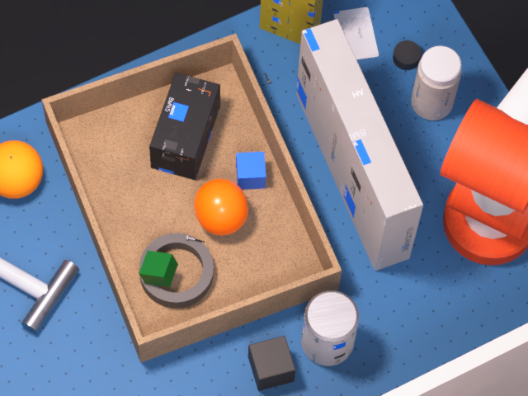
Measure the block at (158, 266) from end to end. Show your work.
True span ≈ 4.6 cm
Edge pixels: (153, 284), (163, 252)
Span in pixels = √((163 - 153)² + (284 - 252)²) = 34 px
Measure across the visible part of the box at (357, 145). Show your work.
True span ≈ 35.8 cm
Edge pixels: (306, 29), (408, 258)
Span in pixels = √((408 - 306)² + (258 - 29)²) = 251 px
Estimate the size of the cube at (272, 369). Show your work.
True span ≈ 6.6 cm
Edge pixels: (265, 341), (277, 385)
Span in pixels = √((277 - 265)² + (385 - 341)²) = 46 px
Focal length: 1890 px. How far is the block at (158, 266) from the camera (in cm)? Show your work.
Distance = focal length × true span / span in pixels = 1890 × 4.6 / 34 = 255.7 cm
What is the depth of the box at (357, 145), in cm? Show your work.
Distance = focal length × true span / span in pixels = 1890 × 35.8 / 251 = 269.6 cm
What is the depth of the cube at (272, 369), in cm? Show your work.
Distance = focal length × true span / span in pixels = 1890 × 6.6 / 46 = 271.2 cm
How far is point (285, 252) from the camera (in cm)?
270.5
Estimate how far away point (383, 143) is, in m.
2.563
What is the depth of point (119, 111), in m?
2.788
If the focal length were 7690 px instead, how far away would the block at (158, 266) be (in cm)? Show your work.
Distance = focal length × true span / span in pixels = 7690 × 4.6 / 34 = 1040.4 cm
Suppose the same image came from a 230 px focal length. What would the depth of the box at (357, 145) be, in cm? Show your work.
Distance = focal length × true span / span in pixels = 230 × 35.8 / 251 = 32.8 cm
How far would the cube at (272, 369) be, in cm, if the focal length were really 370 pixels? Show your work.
Distance = focal length × true span / span in pixels = 370 × 6.6 / 46 = 53.1 cm
